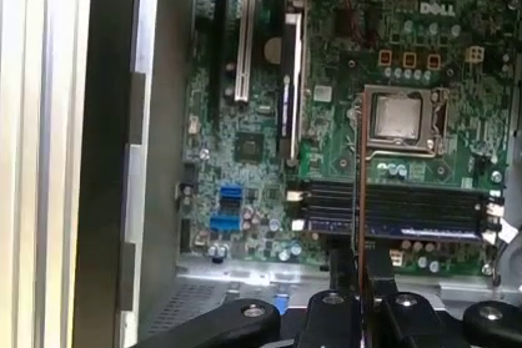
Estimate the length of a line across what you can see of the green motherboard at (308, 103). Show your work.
Physical size ≈ 24.7 cm
Opposite edges: (186, 96), (510, 117)
Size in the image = sqrt((510 - 186)^2 + (117 - 96)^2) = 325 px
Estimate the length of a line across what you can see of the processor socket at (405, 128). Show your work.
Physical size ≈ 4.9 cm
Opposite edges: (404, 153), (407, 88)
Size in the image = sqrt((407 - 404)^2 + (153 - 88)^2) = 65 px
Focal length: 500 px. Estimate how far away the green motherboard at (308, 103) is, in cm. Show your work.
Depth = focal length * physical size / size in the image = 500 * 24.7 / 325 = 38.0 cm
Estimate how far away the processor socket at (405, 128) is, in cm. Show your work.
Depth = focal length * physical size / size in the image = 500 * 4.9 / 65 = 37.7 cm
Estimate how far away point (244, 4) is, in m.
0.361
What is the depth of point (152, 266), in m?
0.323
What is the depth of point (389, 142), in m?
0.371
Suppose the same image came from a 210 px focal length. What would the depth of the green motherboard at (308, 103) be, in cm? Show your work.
Depth = focal length * physical size / size in the image = 210 * 24.7 / 325 = 16.0 cm
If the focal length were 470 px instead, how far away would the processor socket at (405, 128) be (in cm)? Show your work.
Depth = focal length * physical size / size in the image = 470 * 4.9 / 65 = 35.4 cm
